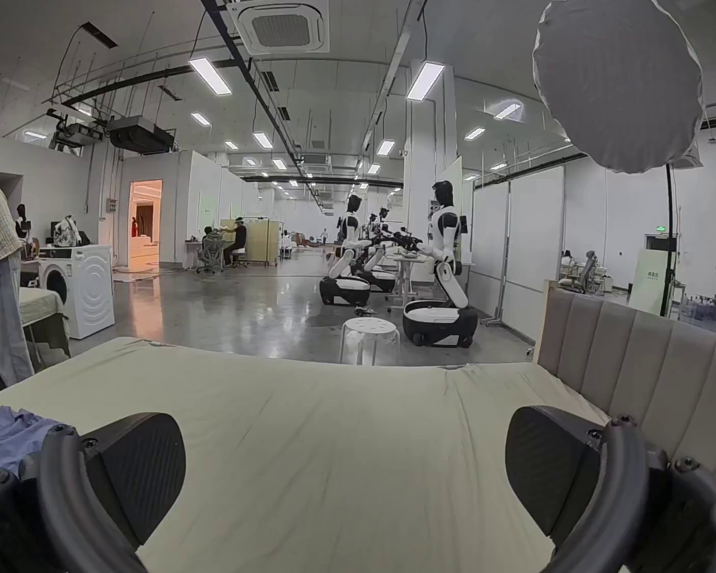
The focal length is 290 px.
Relative to the camera, the surface at column 433, row 422 sits at a depth of seventy-five centimetres.
Relative to the camera, the surface at column 236, row 251 sits at a depth of seven hundred forty centimetres.
Relative to the camera, the surface at column 518, row 336 sits at a depth of two hundred ninety-seven centimetres.
Relative to the camera, the surface at column 425, row 526 sits at a depth of forty centimetres.
Relative to the camera, the surface at column 243, row 295 sits at a depth of four hundred fifty-one centimetres.
Relative to the camera, the surface at column 222, row 496 sits at a depth of forty-two centimetres.
